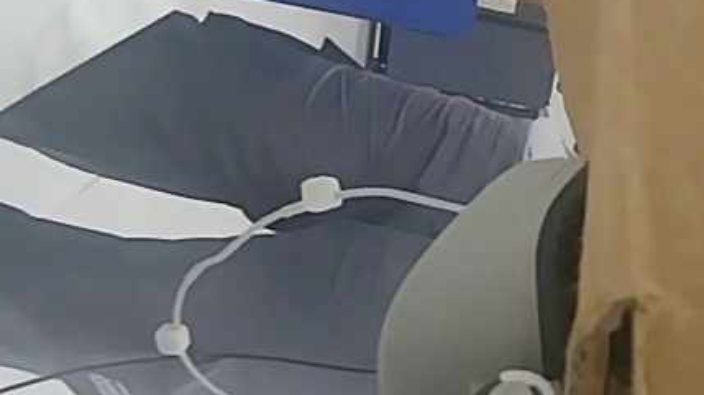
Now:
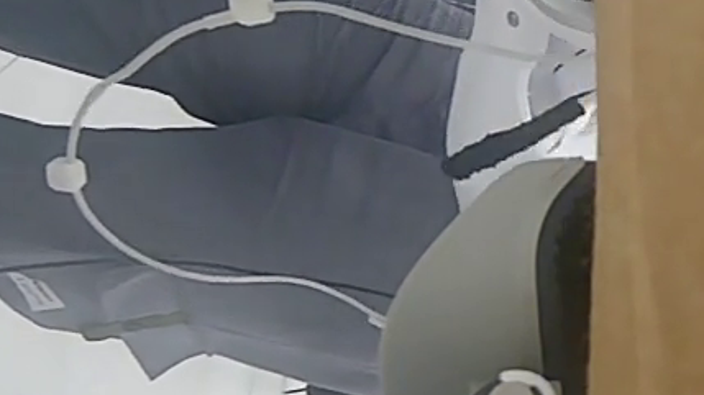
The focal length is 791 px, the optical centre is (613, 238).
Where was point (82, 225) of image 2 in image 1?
[156, 326]
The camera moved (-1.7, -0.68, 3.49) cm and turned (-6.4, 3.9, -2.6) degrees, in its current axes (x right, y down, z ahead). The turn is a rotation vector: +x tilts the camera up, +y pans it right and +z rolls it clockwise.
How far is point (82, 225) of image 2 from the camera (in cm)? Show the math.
Same point in image 1: (156, 326)
Lens distortion: too large to triangulate
Depth ≈ 71.1 cm
